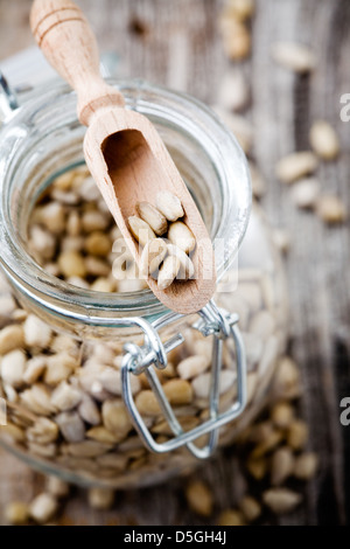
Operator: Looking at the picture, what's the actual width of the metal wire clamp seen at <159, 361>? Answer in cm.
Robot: I'd say 3.6 centimeters.
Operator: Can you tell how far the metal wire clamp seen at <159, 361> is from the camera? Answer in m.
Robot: I'd estimate 0.270 meters.
